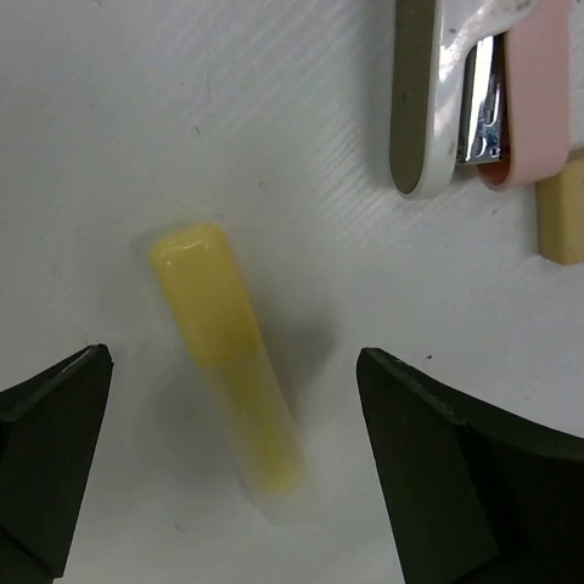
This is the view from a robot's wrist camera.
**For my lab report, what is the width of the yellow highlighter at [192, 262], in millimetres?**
approximately 20 mm

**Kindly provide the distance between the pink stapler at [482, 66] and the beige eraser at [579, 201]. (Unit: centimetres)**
approximately 5.6 cm

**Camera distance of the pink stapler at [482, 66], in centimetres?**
approximately 11.5 cm

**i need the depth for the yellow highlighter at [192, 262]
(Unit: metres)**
approximately 0.136 m

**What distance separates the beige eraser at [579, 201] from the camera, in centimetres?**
approximately 13.9 cm

